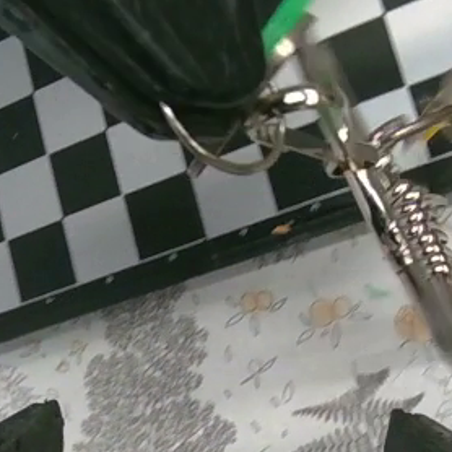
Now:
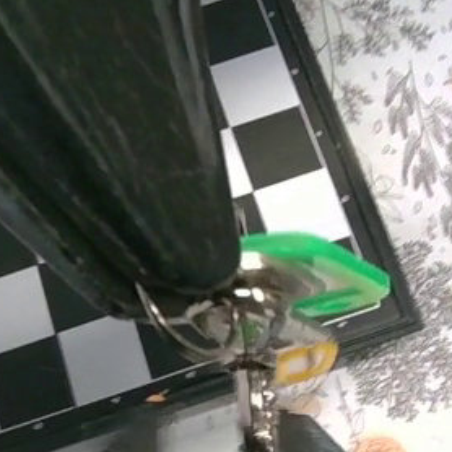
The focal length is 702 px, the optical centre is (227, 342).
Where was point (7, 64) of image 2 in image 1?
moved
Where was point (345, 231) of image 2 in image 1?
out of view
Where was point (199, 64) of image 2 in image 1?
moved
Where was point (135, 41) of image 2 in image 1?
moved
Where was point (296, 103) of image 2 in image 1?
out of view
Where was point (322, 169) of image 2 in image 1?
out of view
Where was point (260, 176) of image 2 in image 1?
out of view
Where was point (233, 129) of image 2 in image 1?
out of view
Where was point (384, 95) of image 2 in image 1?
out of view
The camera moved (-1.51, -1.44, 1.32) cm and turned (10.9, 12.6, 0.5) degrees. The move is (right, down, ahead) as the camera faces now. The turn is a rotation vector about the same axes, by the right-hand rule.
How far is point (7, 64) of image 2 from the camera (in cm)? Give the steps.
In image 1: it moved, so can't triangulate
Estimated depth ≈ 5.5 cm
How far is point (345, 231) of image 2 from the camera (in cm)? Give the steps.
In image 1: out of view, so can't triangulate
Estimated depth ≈ 31.9 cm
